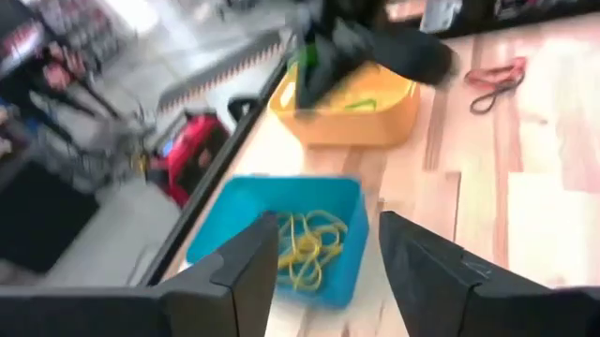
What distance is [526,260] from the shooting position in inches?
10.26

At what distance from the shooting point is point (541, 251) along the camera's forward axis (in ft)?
0.855

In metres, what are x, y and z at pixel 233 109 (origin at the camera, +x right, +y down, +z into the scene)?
(-0.138, -0.123, 0.611)

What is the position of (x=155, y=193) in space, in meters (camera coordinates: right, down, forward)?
(-1.063, 0.159, 2.180)

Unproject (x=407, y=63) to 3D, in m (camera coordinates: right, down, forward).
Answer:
(0.064, -0.066, 0.185)

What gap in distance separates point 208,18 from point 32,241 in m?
3.775

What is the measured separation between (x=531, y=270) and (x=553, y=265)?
17 mm

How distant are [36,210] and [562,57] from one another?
2678 mm

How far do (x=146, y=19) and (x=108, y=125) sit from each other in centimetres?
202.8

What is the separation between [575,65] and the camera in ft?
1.210

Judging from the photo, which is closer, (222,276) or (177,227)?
(222,276)

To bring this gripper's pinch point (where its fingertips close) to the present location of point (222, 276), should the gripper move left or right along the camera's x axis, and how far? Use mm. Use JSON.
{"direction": "left", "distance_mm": 26}

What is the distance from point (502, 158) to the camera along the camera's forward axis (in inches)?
12.99

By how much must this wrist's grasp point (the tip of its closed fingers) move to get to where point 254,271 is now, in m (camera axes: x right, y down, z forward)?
(-0.021, 0.005, -0.038)

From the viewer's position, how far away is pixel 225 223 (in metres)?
0.386

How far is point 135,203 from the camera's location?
7.258 feet

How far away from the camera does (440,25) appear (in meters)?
0.498

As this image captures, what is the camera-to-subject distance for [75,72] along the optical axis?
107.29 inches

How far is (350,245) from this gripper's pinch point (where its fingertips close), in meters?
0.181

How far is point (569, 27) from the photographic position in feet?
1.351

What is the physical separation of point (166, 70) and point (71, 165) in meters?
1.859

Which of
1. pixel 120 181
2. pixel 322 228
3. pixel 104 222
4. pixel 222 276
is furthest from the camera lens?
pixel 120 181

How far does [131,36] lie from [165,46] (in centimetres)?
46.5

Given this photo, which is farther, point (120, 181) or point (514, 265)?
point (120, 181)

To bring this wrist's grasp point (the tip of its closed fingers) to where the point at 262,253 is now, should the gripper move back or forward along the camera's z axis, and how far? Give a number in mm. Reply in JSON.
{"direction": "back", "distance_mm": 32}

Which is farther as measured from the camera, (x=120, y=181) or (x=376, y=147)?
(x=120, y=181)

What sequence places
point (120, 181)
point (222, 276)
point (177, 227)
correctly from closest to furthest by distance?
point (222, 276) < point (177, 227) < point (120, 181)
